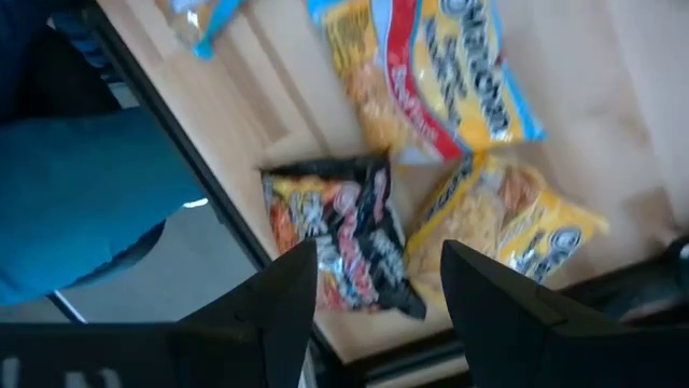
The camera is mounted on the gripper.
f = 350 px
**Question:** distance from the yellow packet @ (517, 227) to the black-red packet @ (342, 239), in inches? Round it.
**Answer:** 5 inches.

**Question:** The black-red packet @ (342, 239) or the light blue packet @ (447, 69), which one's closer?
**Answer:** The light blue packet.

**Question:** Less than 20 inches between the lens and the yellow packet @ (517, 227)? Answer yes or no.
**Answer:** Yes.

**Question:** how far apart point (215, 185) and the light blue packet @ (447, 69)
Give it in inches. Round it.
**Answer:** 9 inches.

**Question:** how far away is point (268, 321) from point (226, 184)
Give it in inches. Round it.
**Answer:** 11 inches.

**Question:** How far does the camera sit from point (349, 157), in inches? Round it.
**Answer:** 11 inches.

